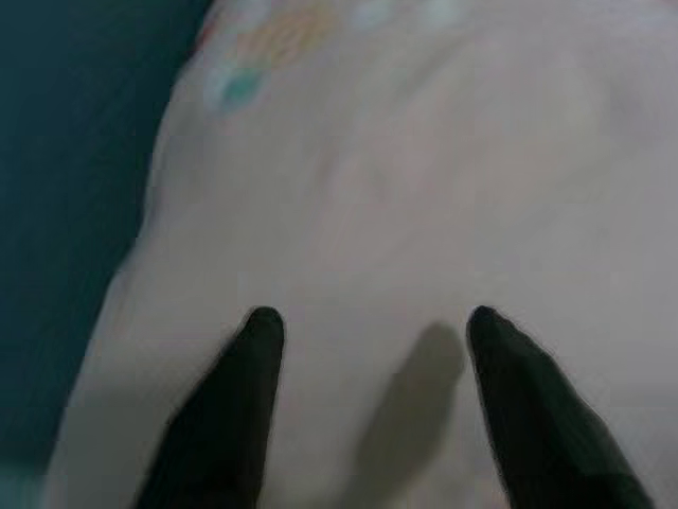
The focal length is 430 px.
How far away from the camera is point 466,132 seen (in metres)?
0.148

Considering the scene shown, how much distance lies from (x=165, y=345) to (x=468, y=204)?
0.343 feet

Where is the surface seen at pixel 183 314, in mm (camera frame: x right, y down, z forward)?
(-50, 19, 136)

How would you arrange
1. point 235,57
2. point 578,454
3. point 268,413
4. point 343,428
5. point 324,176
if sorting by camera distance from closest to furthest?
point 578,454 < point 268,413 < point 343,428 < point 324,176 < point 235,57

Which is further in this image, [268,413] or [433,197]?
[433,197]

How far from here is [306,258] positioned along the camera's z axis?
0.135 meters

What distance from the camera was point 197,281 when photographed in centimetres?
14.0

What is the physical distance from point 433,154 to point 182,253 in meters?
0.092

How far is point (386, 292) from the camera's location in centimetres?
12.6

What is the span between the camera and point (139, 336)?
13.6 centimetres

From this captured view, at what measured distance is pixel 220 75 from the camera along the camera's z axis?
198mm

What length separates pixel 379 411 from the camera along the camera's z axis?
11.5 centimetres

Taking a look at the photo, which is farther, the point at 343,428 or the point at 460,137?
the point at 460,137

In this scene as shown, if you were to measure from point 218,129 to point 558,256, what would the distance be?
132 millimetres

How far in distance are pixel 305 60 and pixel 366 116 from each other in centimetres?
5.2

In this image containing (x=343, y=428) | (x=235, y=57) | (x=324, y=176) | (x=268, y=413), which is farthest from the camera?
(x=235, y=57)

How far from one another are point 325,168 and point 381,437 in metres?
0.086

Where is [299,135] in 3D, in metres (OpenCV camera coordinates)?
(-0.016, -0.044, 0.159)

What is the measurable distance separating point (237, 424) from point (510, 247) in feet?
0.305

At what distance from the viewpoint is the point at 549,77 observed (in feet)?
0.507

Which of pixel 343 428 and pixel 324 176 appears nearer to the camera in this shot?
pixel 343 428

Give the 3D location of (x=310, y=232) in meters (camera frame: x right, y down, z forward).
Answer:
(-0.010, -0.007, 0.138)

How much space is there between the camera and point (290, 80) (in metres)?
0.179
